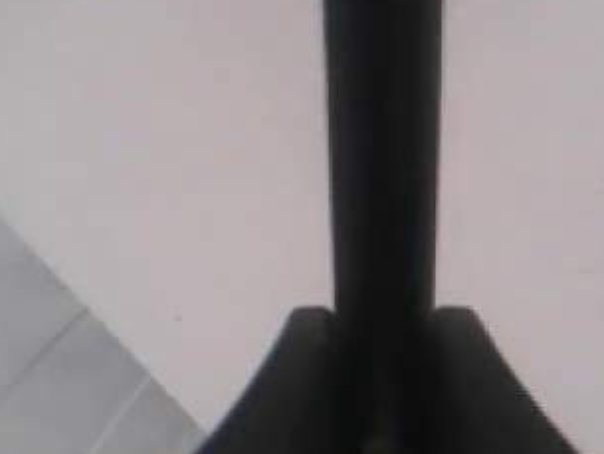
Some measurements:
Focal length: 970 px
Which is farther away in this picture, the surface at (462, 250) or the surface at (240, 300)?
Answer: the surface at (240, 300)
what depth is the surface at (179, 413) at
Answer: 20.2 inches
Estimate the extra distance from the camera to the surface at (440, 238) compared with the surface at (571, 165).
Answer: 1.8 inches
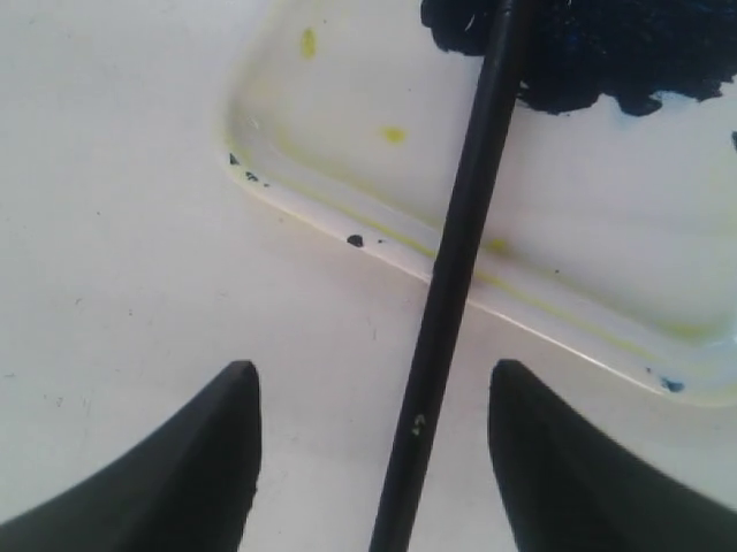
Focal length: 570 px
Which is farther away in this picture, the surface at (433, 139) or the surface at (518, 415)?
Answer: the surface at (433, 139)
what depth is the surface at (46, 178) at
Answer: 7.9 inches
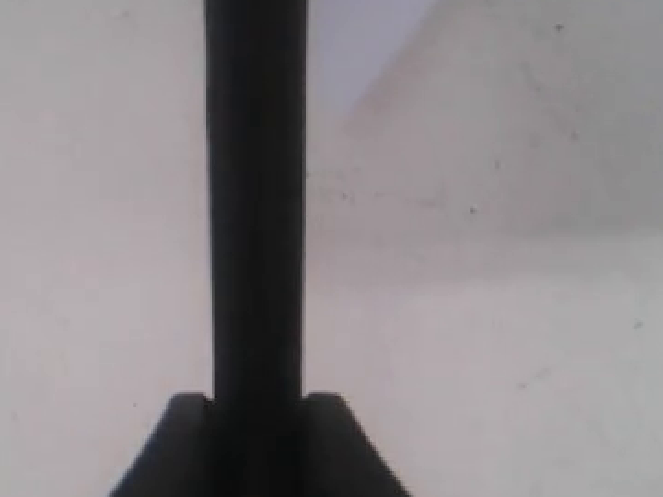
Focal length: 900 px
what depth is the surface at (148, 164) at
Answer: 6.1 inches
